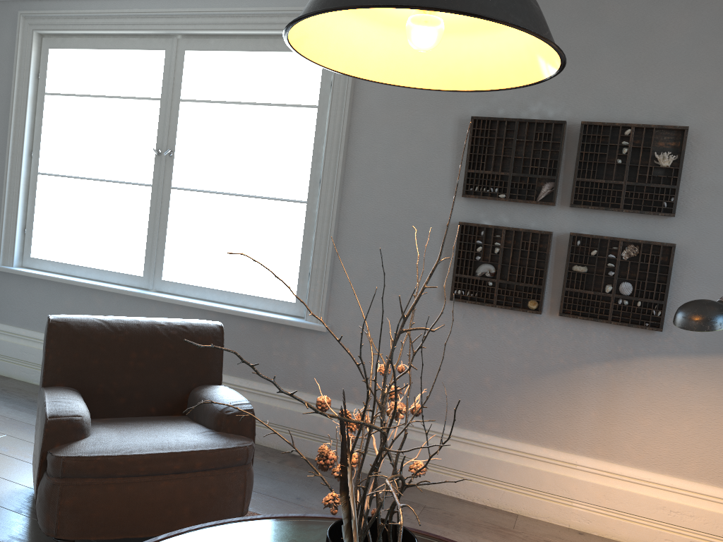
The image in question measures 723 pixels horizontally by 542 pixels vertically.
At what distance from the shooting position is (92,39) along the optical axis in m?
4.23

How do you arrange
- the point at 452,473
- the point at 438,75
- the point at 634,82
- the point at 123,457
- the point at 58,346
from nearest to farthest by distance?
the point at 438,75 < the point at 123,457 < the point at 58,346 < the point at 634,82 < the point at 452,473

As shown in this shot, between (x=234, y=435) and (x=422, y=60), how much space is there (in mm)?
1780

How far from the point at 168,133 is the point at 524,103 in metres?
2.23

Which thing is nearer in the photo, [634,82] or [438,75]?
[438,75]

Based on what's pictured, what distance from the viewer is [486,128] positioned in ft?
10.5

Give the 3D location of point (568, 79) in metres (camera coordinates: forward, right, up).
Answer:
(3.11, 1.02, 0.93)

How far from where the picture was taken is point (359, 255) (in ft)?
11.5

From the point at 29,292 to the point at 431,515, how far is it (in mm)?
3180

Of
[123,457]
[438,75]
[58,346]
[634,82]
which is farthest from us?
[634,82]

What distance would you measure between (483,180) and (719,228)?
3.62ft

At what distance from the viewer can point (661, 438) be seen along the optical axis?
9.78 ft

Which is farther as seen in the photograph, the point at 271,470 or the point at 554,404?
the point at 271,470

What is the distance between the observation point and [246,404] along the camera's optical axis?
266cm

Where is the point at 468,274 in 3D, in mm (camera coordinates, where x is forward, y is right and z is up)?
(3236, 553, -37)

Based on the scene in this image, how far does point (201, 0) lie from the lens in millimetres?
3869

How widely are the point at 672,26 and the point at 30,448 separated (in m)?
3.82

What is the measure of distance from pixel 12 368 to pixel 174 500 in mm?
2793

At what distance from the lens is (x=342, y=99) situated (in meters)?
3.52

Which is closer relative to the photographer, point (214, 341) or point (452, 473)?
point (214, 341)

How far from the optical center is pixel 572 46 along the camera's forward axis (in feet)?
10.2

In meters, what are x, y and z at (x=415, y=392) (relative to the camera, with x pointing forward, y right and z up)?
(3.41, 0.29, -0.69)

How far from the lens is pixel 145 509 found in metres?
2.23
